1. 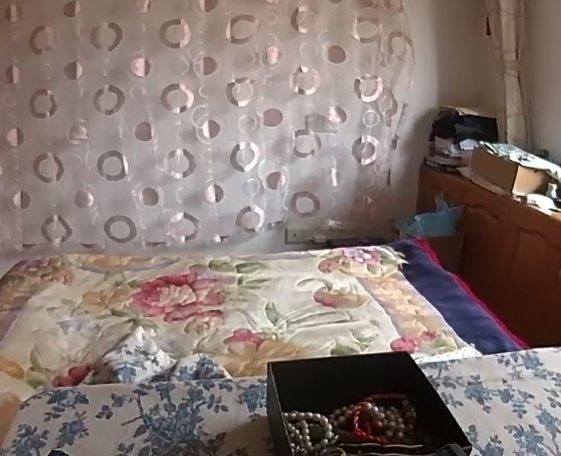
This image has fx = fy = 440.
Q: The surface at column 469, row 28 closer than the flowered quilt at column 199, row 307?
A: No
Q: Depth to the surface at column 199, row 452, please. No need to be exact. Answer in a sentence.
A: By my estimate, the surface at column 199, row 452 is 32 centimetres from the camera.
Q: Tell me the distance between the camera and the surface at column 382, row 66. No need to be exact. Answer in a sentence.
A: By my estimate, the surface at column 382, row 66 is 216 centimetres from the camera.
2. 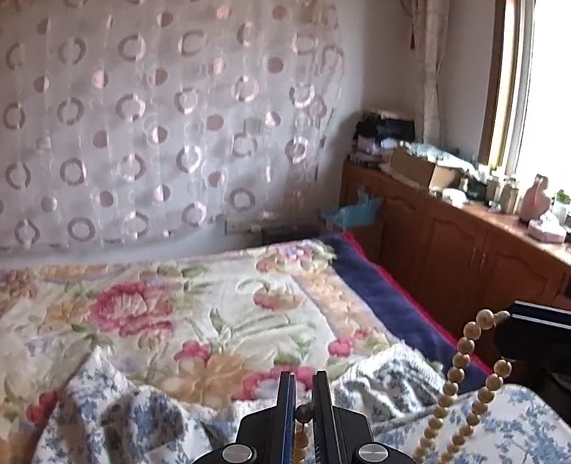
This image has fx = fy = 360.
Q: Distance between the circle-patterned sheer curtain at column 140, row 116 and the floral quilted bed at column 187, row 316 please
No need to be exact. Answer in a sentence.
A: In the real scene, the circle-patterned sheer curtain at column 140, row 116 and the floral quilted bed at column 187, row 316 are separated by 122 centimetres, point to point.
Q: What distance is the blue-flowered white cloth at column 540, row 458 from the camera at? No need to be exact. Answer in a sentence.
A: Looking through the camera, the blue-flowered white cloth at column 540, row 458 is about 29 centimetres away.
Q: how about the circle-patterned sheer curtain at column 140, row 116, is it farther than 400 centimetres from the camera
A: No
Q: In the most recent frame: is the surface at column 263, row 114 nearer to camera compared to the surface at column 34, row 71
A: No
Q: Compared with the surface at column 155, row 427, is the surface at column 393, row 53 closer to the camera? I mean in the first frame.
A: No
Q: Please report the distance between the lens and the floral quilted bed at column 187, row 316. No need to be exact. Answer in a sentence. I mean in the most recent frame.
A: Measured from the camera, the floral quilted bed at column 187, row 316 is 101 centimetres away.
